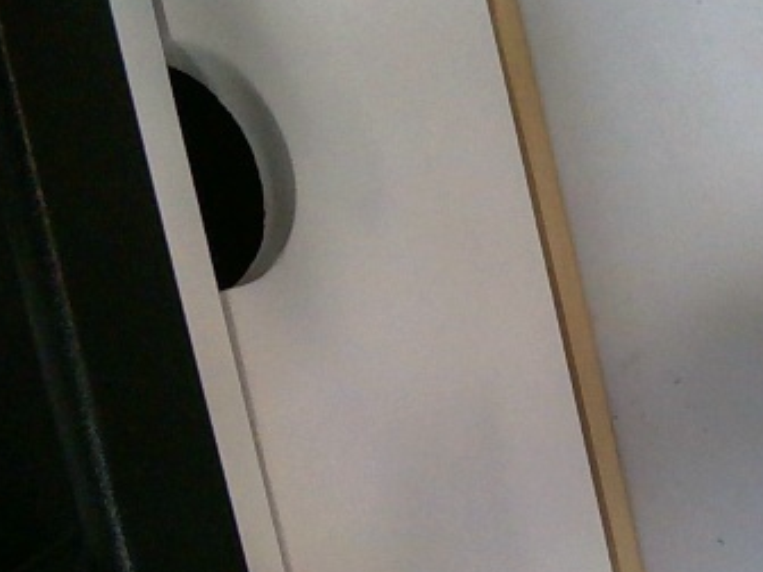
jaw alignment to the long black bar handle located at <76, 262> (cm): left: 4.1, then up: 3.5
